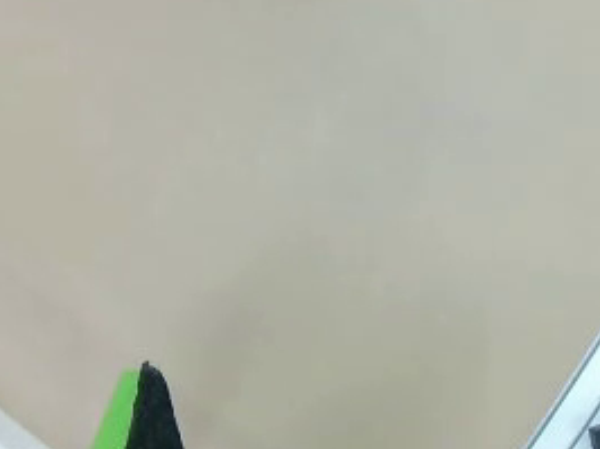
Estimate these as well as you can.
Query: What is the distance between the camera and the spot at pixel (x=186, y=425)?
Result: approximately 448 mm
Query: Please tell me the depth of the spot at pixel (x=265, y=111) as seen from the camera.
Result: approximately 450 mm
Query: Quick one: depth of the spot at pixel (x=353, y=107)?
Result: approximately 451 mm
